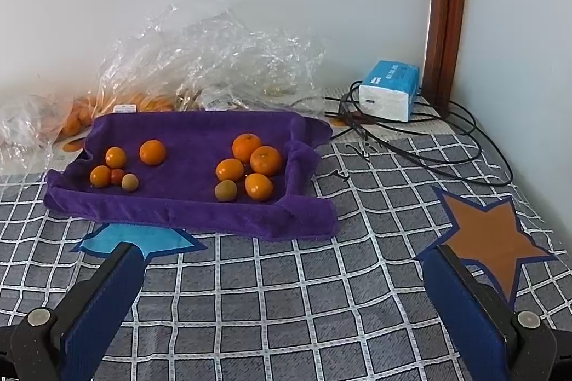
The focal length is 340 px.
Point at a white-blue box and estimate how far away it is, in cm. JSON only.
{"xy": [389, 90], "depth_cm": 54.0}
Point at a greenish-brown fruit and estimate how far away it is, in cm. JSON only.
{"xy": [129, 183], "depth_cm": 42.4}
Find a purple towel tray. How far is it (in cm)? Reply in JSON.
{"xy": [179, 209], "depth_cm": 37.2}
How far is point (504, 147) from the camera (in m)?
0.513
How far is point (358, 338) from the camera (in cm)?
26.4
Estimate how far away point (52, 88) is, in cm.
62.0
